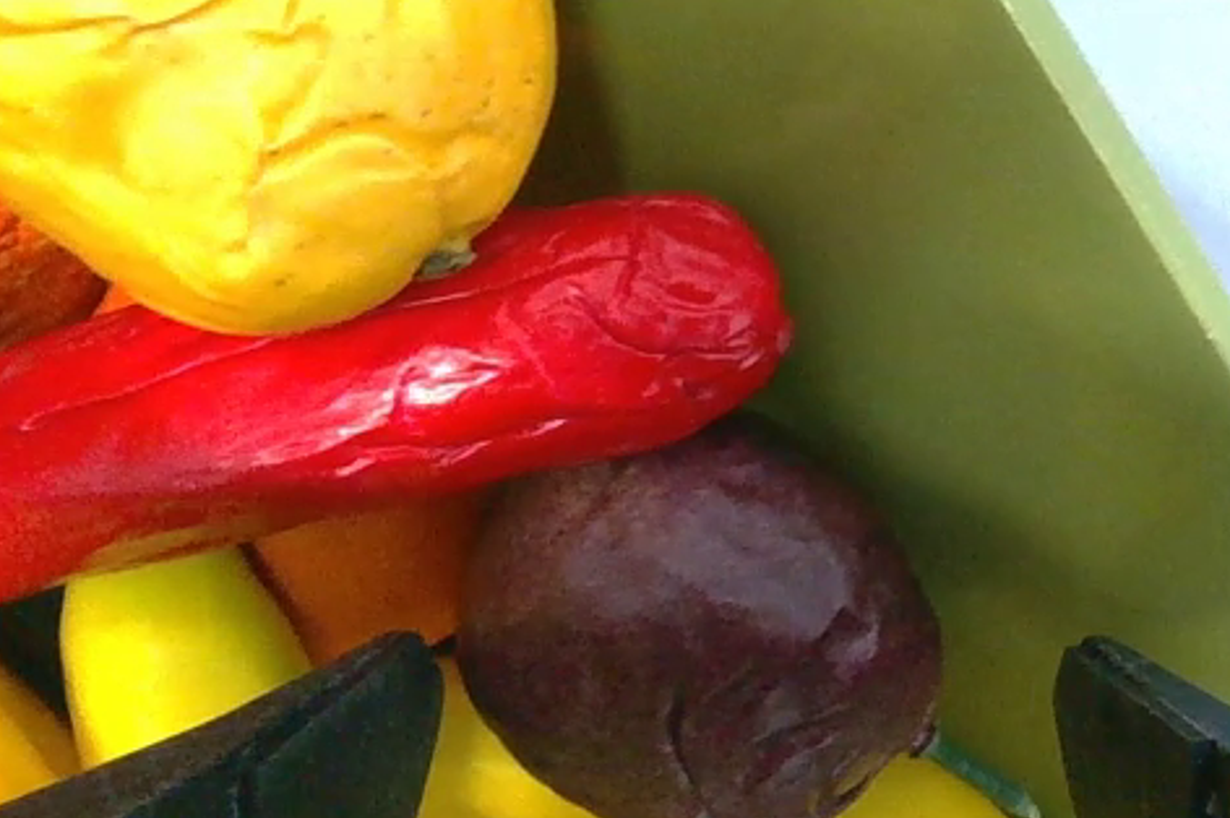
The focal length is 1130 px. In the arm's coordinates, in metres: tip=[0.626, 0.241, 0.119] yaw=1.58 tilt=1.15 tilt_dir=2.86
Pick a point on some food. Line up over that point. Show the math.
Food: pixel (697, 647)
Going straight down, the gripper lands at: (740, 660)
Error right in the image: about -0.012 m
Error up in the image: about 0.000 m
Image right, in the arm's axes = (cos(yaw), sin(yaw)) = (cos(1.58), sin(1.58)) = (-0.009, 1.000)
Image up, in the arm's axes = (-sin(yaw), cos(yaw)) = (-1.000, -0.009)
Move = error right * image right + error up * image up = -0.012 * (-0.009, 1.000) + 0.000 * (-1.000, -0.009) = (0.000, -0.012) m
Target = tip + move = (0.626, 0.241) + (0.000, -0.012) = (0.626, 0.229) m
Distance to move = sqrt(0.000^2 + (-0.012)^2) = 0.012 m
Lined up before the move (within 0.02 m)? 0.012 < 0.02, so yes
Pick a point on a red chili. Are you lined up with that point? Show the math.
Red chili: pixel (139, 438)
Going straight down, the gripper lands at: (740, 660)
Error right in the image: about -0.072 m
Error up in the image: about 0.020 m
Image right, in the arm's axes = (cos(yaw), sin(yaw)) = (cos(1.58), sin(1.58)) = (-0.009, 1.000)
Image up, in the arm's axes = (-sin(yaw), cos(yaw)) = (-1.000, -0.009)
Move = error right * image right + error up * image up = -0.072 * (-0.009, 1.000) + 0.020 * (-1.000, -0.009) = (-0.019, -0.072) m
Target = tip + move = (0.626, 0.241) + (-0.019, -0.072) = (0.607, 0.169) m
Distance to move = sqrt((-0.019)^2 + (-0.072)^2) = 0.074 m
Lined up (within 0.02 m)? 0.074 >= 0.02, so no
